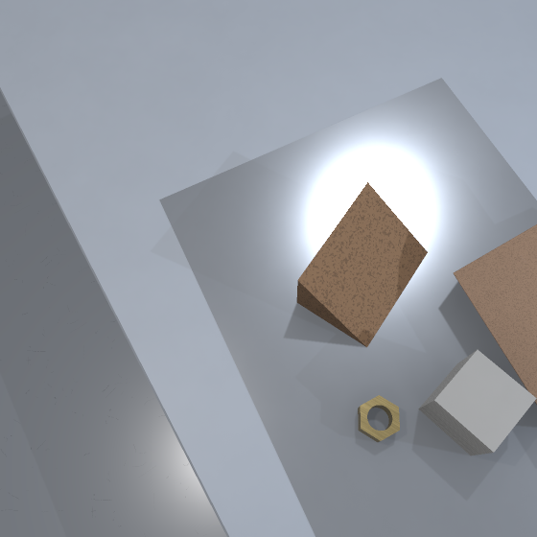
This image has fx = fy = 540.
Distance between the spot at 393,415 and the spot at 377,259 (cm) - 14 centimetres
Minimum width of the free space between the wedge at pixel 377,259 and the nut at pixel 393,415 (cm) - 4 centimetres
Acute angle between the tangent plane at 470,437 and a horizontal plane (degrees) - 89°
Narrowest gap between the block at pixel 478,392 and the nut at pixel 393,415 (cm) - 2 centimetres
